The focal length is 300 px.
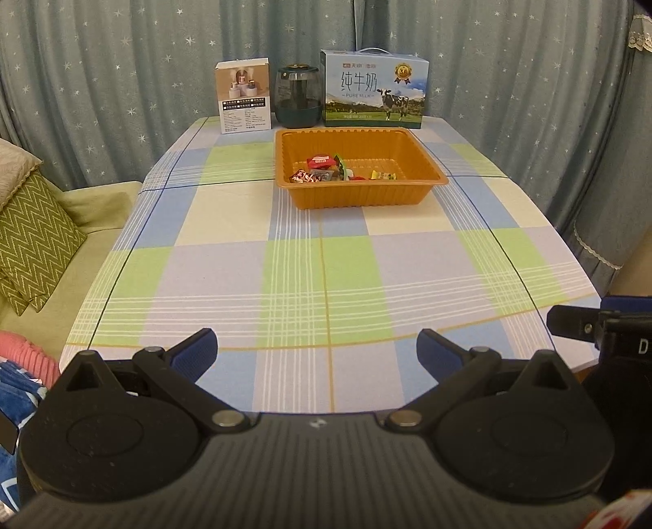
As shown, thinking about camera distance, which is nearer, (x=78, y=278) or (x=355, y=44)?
(x=355, y=44)

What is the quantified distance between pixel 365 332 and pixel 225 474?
0.300 metres

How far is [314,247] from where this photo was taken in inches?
16.99

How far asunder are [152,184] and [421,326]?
1.864 ft

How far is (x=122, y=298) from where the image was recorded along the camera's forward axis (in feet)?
1.160

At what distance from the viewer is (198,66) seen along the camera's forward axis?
0.784m

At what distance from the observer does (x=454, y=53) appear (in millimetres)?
776

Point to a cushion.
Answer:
[32, 240]

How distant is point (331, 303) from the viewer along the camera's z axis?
361mm

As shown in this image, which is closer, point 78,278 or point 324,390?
point 324,390

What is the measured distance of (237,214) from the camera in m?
0.485

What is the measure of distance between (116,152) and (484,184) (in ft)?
4.134

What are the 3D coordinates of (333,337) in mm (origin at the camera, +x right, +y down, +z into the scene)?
(19, 88, 326)

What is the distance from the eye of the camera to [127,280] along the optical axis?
37.7 centimetres

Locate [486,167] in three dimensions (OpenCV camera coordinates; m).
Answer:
(0.409, -0.218, 0.627)

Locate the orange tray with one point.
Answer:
[424,179]

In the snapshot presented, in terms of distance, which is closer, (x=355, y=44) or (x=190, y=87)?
(x=355, y=44)

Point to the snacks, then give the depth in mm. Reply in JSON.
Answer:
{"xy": [326, 171], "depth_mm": 538}

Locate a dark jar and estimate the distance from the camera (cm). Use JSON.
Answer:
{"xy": [297, 95], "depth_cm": 69.3}

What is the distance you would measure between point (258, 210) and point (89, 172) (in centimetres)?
101.0

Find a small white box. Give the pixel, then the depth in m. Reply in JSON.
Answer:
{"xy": [244, 97], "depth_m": 0.681}

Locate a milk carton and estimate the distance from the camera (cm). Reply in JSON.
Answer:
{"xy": [375, 89], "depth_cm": 69.6}

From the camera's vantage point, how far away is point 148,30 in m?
0.656
